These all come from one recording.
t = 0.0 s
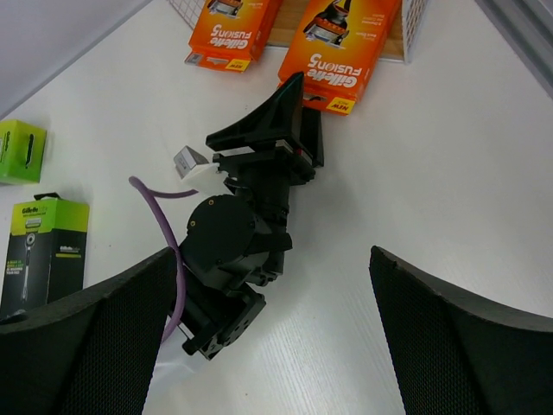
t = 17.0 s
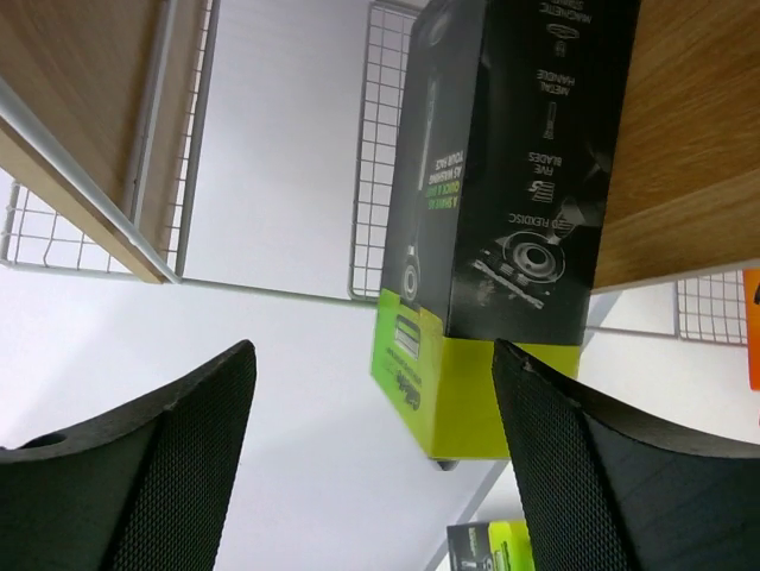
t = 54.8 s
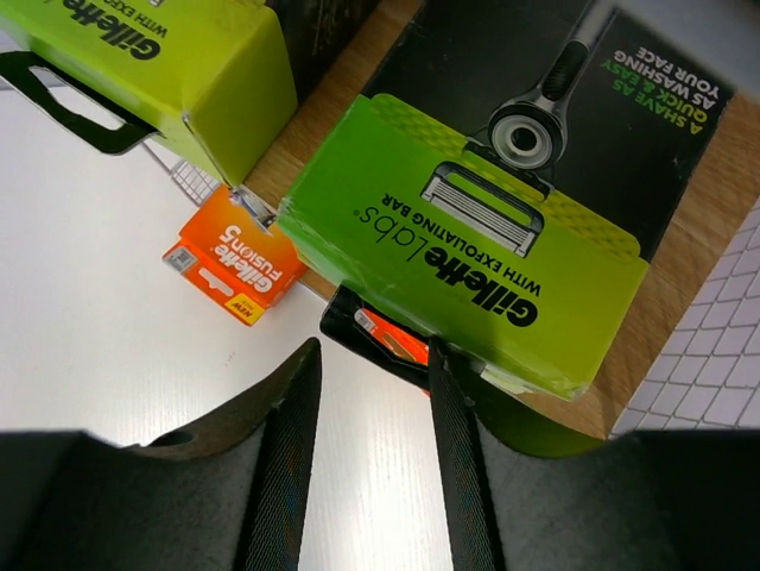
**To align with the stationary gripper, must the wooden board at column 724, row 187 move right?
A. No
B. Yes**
A

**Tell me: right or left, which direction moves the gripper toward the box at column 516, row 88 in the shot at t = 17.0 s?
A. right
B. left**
A

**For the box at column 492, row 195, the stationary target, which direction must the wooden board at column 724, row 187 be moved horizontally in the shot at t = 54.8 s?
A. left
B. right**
A

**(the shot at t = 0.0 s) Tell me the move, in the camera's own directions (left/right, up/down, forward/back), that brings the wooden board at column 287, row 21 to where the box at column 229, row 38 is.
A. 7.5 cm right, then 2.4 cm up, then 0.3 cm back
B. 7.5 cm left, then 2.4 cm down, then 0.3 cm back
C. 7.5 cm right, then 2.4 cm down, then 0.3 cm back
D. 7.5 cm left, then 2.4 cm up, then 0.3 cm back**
B

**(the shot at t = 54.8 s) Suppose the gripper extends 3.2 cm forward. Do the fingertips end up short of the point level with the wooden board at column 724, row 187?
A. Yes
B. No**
A

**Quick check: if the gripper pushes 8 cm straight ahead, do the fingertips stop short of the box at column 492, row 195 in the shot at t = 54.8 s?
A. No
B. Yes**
A

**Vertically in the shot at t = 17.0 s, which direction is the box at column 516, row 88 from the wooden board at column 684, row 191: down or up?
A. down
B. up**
B

